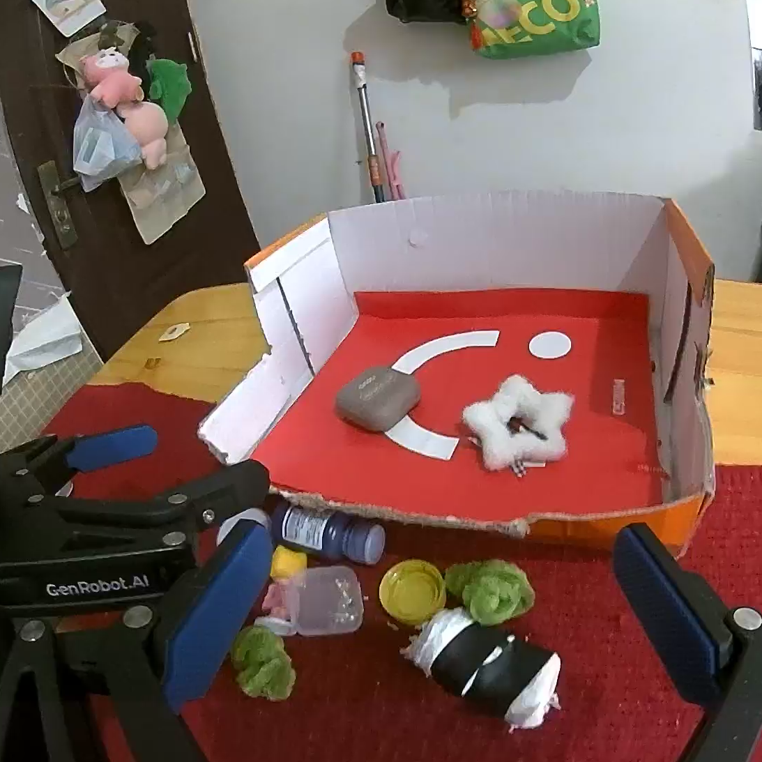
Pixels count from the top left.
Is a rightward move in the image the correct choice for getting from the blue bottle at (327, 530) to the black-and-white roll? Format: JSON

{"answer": "yes"}

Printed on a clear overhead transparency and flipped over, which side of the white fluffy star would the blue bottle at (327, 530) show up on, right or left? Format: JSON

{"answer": "right"}

